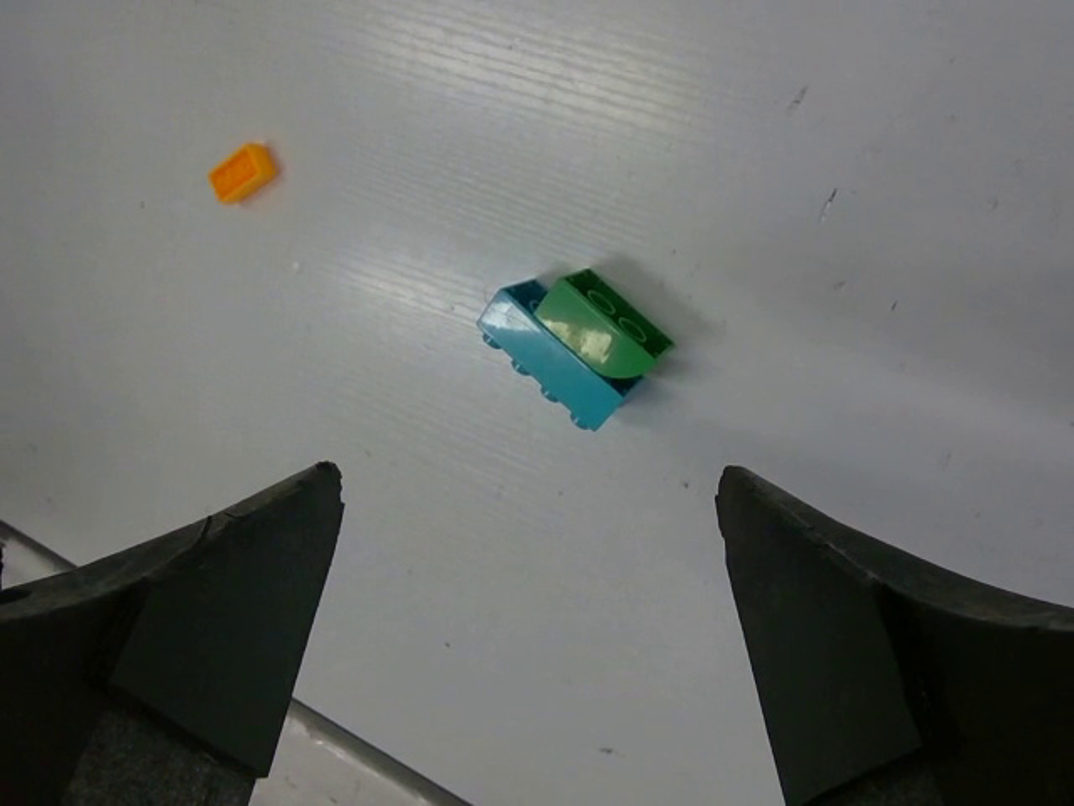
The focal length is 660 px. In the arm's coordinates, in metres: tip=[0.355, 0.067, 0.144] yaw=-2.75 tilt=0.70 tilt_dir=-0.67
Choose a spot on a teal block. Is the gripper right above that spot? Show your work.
Teal block: pixel (546, 370)
Spot straight below the gripper: (665, 361)
Offset right in the image ≈ -0.039 m
Offset up in the image ≈ 0.000 m
Image right, in the arm's axes = (cos(yaw), sin(yaw)) = (cos(-2.75), sin(-2.75)) = (-0.924, -0.382)
Image up, in the arm's axes = (-sin(yaw), cos(yaw)) = (0.382, -0.924)
Move = offset right · image right + offset up · image up = -0.039 · (-0.924, -0.382) + 0.000 · (0.382, -0.924) = (0.036, 0.015) m
Target = tip + move = (0.355, 0.067) + (0.036, 0.015) = (0.391, 0.082) m
Distance to move = √(0.036² + 0.015²) = 0.039 m
Lined up (within 0.02 m)? 0.039 ≥ 0.02, so no
